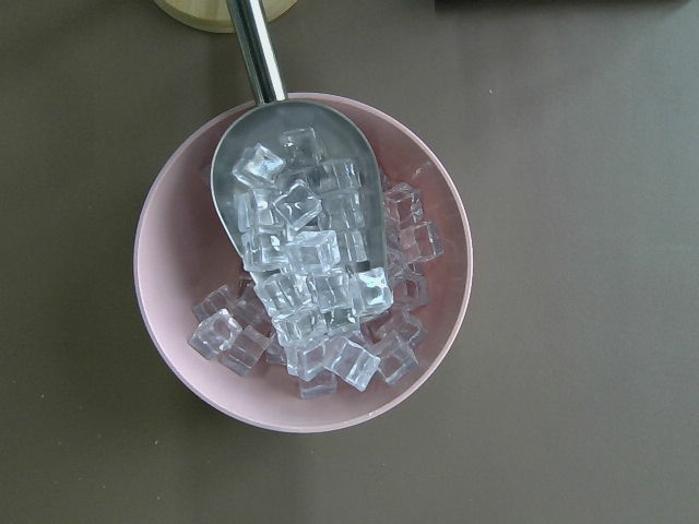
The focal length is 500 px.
the point at [26, 166]-the pink ice bowl located at [157, 274] closer to camera: the pink ice bowl located at [157, 274]
spatial distance the pink ice bowl located at [157, 274] to the point at [229, 386]: 8 cm
measured depth of the point at [625, 43]: 39 cm
the point at [625, 43] distance from the point at [26, 166]: 48 cm
the point at [666, 237] to the point at [110, 74] dist: 45 cm
estimated depth of the point at [666, 237]: 39 cm
depth reading for the point at [416, 28]: 40 cm
nearest to cam (the point at [229, 386]|the point at [110, 74]): the point at [229, 386]
